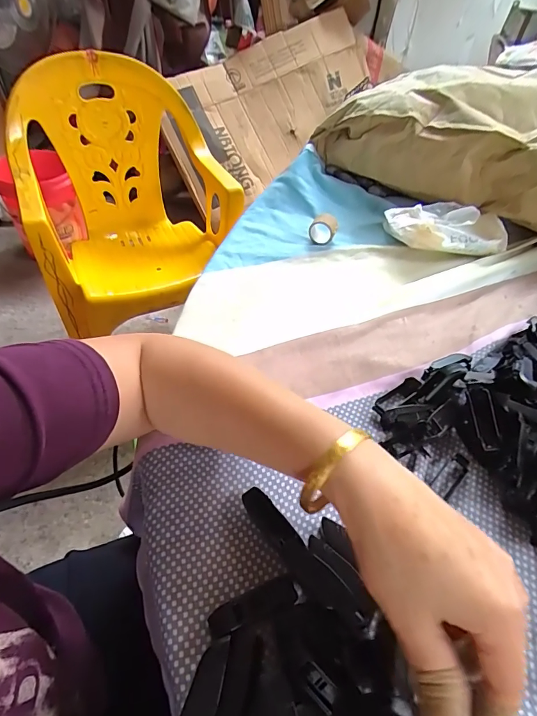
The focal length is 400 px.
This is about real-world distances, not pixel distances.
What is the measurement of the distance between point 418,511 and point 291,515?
13.2cm

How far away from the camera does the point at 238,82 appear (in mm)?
2042

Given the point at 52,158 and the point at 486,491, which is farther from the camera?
the point at 52,158

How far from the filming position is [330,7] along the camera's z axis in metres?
2.046

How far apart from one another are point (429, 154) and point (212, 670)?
0.637 meters

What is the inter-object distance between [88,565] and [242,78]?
7.401ft

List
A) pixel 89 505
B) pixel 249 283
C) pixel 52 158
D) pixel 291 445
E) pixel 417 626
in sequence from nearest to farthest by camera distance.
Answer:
pixel 417 626 < pixel 291 445 < pixel 249 283 < pixel 89 505 < pixel 52 158

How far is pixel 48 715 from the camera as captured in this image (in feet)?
0.832

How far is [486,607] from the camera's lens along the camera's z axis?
17.3cm

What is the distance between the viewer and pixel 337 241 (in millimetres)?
547

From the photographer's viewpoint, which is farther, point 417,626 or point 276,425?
point 276,425

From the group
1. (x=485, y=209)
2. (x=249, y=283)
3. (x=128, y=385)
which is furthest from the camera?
(x=485, y=209)

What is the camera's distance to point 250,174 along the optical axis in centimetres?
200.8

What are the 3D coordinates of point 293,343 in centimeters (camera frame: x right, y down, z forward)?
(2.5, -1.5, 40.6)

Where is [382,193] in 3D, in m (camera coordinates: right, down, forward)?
(0.180, -0.260, 0.632)

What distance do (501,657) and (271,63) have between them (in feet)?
8.081

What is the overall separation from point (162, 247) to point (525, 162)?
104.3 cm

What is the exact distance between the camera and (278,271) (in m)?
0.514

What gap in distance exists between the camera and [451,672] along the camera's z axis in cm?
17.7

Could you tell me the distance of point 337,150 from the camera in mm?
639

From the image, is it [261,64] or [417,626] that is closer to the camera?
[417,626]

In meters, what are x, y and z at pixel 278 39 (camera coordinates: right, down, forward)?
(0.049, -1.583, 1.989)

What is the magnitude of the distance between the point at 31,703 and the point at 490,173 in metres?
0.728
